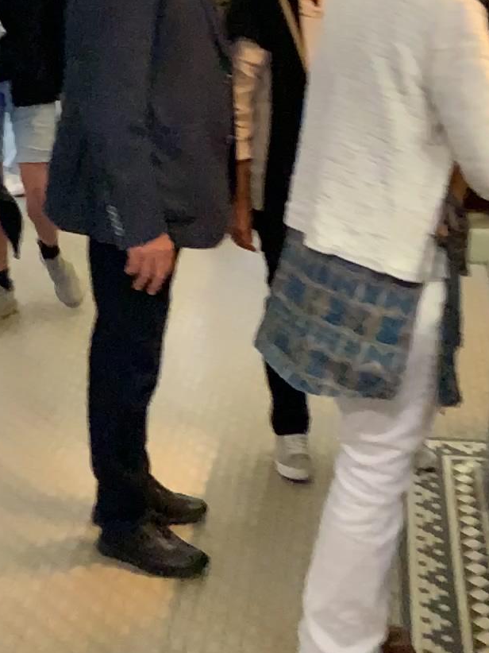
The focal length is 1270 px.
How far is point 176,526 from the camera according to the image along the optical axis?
3162 millimetres

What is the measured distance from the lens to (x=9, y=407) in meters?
3.87

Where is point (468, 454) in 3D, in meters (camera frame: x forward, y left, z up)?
(3.58, -0.63, -0.36)

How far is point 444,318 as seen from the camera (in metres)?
2.23

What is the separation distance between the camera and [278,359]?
2.34m

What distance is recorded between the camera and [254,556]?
309 cm

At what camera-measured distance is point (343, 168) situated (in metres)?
2.17

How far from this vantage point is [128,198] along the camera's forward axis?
8.38 feet

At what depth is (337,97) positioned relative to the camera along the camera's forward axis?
2160 mm

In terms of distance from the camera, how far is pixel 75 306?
4648 mm
